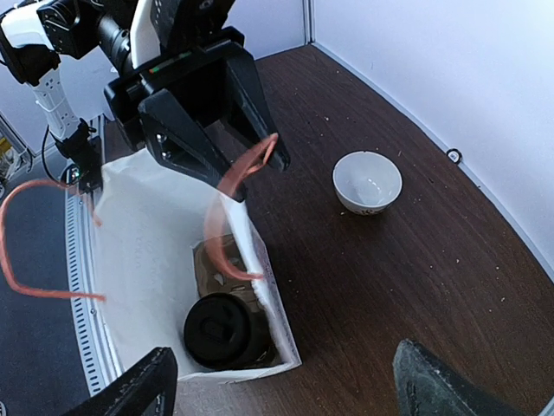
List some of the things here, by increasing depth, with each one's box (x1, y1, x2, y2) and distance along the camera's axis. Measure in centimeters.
black lidded jar: [184, 293, 272, 371], 29.2 cm
white bowl: [332, 152, 403, 215], 51.7 cm

